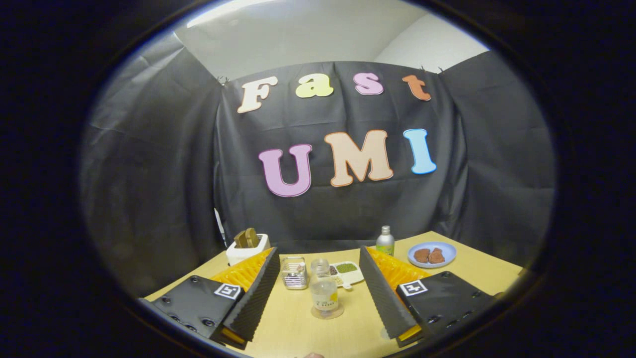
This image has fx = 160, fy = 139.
is the camera less than 190 centimetres away from pixel (246, 194)
Yes
Which of pixel (294, 262) and pixel (257, 121) is the camera farther from?
Pixel (257, 121)
Where along the depth axis is pixel (323, 190), counting from the camera?
Approximately 82.1 centimetres
please estimate depth for pixel (349, 244)
Approximately 81.8 centimetres
If I'm looking through this camera, how far away is pixel (438, 90)?
Approximately 79.1 centimetres
If you stretched a string from pixel (323, 190) straight to pixel (294, 262), how long would it be?
Approximately 44.1 centimetres
